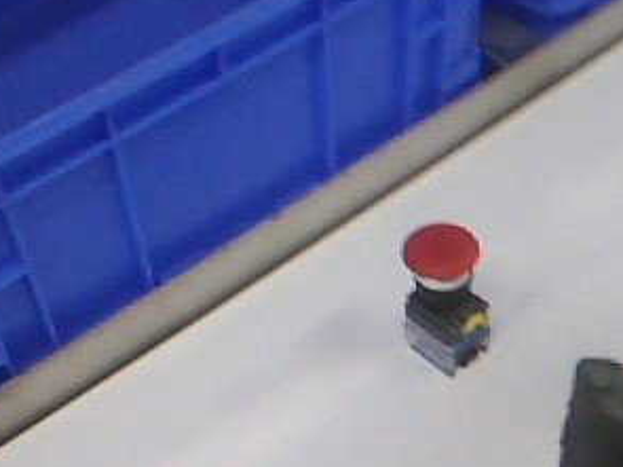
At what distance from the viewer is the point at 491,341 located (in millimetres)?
577

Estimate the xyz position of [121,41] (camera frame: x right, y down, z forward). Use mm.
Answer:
(-139, -141, 747)

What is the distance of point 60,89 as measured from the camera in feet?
2.342

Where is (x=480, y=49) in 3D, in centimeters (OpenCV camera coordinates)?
(11.0, -12.0, 68.8)

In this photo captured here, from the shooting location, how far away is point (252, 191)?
60.8 centimetres

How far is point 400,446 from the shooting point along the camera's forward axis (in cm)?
53.3

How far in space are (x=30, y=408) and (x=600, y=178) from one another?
0.371m

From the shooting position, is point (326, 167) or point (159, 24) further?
point (159, 24)

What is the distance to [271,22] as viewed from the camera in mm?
530

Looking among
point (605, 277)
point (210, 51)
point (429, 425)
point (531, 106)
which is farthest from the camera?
point (531, 106)

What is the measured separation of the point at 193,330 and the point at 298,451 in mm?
108

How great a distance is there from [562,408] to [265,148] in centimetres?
21.0

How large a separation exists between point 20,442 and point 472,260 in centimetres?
26.3

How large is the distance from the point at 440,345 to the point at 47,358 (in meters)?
0.211

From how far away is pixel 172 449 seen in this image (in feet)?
1.801

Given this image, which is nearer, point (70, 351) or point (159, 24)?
point (70, 351)

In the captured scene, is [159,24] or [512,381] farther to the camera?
[159,24]

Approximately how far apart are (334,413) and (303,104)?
17.3 centimetres

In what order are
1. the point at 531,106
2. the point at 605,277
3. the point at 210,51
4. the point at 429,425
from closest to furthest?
the point at 210,51
the point at 429,425
the point at 605,277
the point at 531,106

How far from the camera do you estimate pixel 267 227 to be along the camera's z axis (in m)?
0.618

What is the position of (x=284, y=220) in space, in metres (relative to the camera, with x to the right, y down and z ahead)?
(-0.017, -0.008, 0.625)

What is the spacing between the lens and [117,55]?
2.416 ft

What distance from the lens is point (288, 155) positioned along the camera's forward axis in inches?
24.02
